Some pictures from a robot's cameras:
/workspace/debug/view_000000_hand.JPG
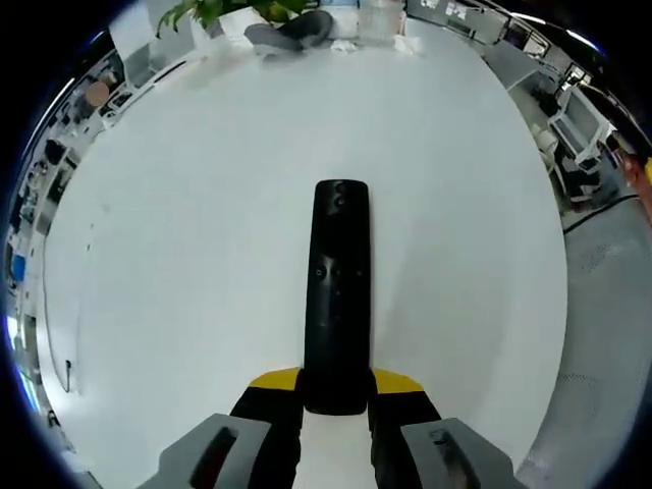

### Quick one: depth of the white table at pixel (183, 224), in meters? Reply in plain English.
The camera is 0.147 m from the white table at pixel (183, 224).

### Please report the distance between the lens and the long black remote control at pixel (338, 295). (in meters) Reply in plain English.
Roughly 0.111 m.

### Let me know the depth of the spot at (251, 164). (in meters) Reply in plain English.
0.162 m, roughly.

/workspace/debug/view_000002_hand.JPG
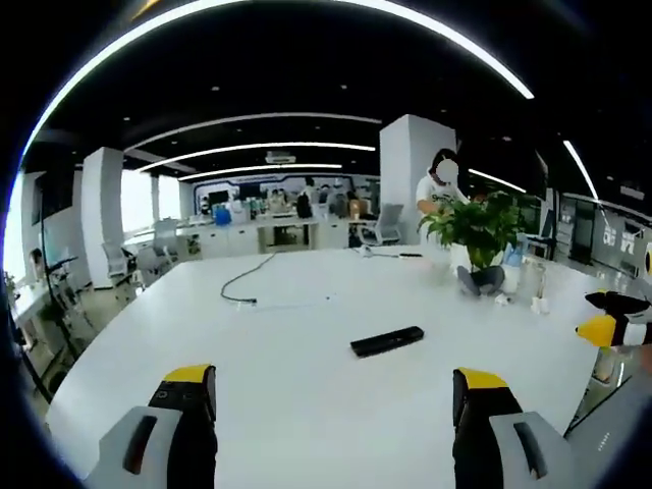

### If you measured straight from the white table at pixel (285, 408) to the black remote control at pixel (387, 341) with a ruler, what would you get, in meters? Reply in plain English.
My estimate is 0.220 m.

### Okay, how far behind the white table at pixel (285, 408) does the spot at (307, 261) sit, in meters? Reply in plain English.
Looks like 0.706 m.

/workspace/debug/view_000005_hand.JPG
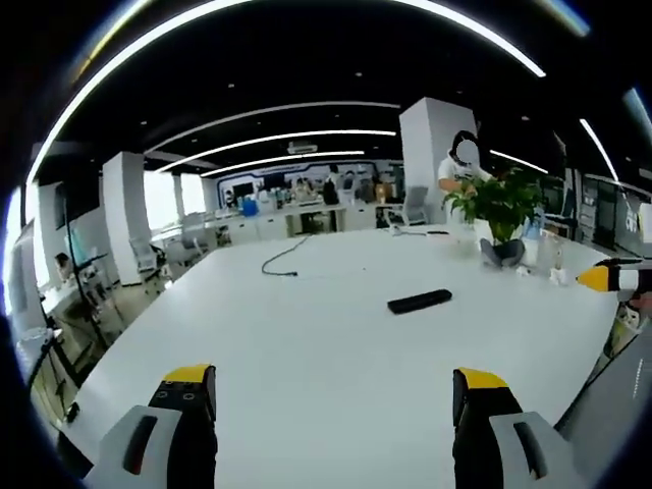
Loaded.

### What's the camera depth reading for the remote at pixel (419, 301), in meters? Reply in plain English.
I'd estimate 0.422 m.

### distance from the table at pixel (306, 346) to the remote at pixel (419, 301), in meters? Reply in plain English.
roughly 0.245 m

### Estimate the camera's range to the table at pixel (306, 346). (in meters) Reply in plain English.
0.335 m.

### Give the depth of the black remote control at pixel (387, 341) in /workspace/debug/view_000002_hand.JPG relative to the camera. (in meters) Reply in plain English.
The depth is 0.378 m.

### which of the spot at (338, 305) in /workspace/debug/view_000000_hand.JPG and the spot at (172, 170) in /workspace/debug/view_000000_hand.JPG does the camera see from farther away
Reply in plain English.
It would be the spot at (172, 170) in /workspace/debug/view_000000_hand.JPG.

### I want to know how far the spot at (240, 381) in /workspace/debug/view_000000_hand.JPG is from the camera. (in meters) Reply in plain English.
Close to 0.117 m.

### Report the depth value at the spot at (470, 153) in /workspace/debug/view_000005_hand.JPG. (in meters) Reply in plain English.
Close to 2.738 m.

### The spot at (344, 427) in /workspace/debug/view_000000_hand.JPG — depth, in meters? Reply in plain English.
Around 0.111 m.

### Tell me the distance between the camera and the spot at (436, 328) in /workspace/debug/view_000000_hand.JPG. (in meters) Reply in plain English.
About 0.129 m from the camera.

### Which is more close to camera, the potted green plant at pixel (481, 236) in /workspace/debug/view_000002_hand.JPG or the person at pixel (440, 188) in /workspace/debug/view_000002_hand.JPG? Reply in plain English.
The potted green plant is in front.

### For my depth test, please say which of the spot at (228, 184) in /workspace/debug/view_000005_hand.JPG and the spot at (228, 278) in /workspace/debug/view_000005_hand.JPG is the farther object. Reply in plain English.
The farther one is the spot at (228, 184) in /workspace/debug/view_000005_hand.JPG.

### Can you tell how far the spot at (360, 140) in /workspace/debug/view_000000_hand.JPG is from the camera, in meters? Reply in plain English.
Looks like 0.170 m.

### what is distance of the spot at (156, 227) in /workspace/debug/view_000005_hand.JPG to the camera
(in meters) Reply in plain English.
Its depth is about 3.669 m.

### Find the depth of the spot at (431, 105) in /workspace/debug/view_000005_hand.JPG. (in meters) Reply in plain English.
Maybe 2.397 m.

